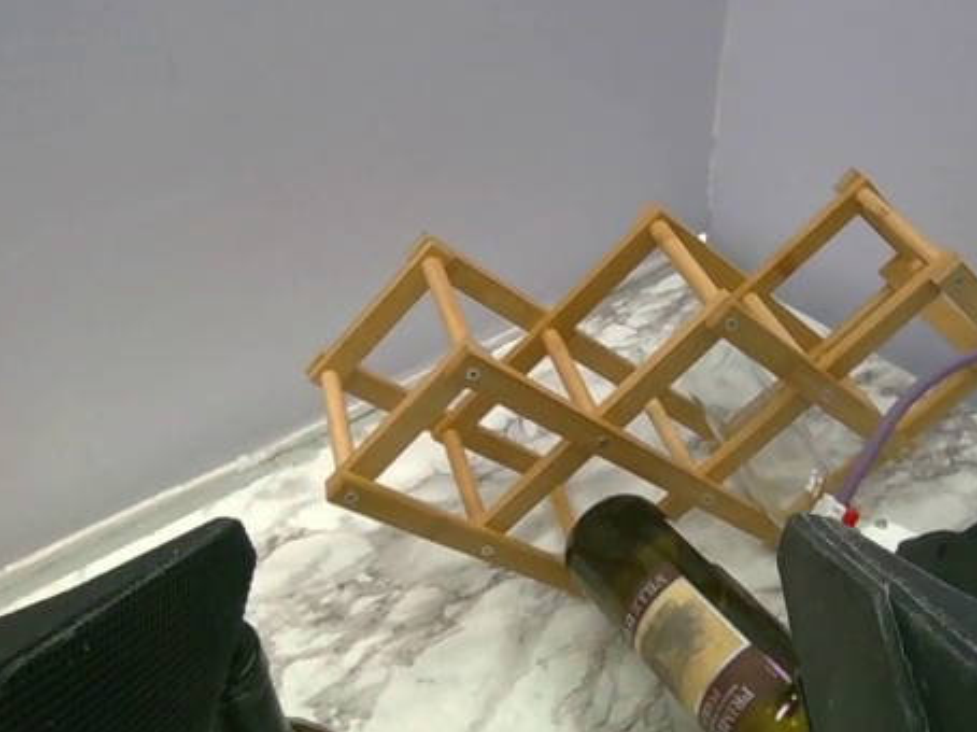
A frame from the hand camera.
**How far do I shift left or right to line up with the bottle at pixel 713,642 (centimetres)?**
right by 9.2 cm

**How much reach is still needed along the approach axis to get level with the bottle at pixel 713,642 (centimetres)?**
15.1 cm

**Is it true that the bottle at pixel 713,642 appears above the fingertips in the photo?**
no

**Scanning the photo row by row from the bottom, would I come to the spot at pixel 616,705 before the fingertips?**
yes

